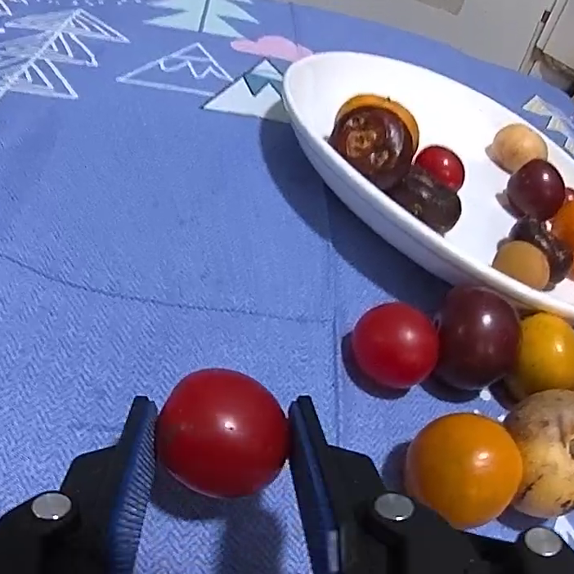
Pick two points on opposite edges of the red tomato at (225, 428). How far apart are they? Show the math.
Real size ≈ 3.0 cm
Edges: (195, 490), (251, 378)
Size in the image = √((251 − 195)² + (490 − 378)²) = 125 px
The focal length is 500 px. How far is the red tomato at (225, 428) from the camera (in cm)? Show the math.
Depth = focal length × real size / size in the image = 500 × 3.0 / 125 = 12.0 cm
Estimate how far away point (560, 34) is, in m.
1.13
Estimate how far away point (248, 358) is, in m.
0.18
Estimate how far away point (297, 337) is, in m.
0.19
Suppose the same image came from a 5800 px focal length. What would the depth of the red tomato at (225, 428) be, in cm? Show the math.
Depth = focal length × real size / size in the image = 5800 × 3.0 / 125 = 139.2 cm
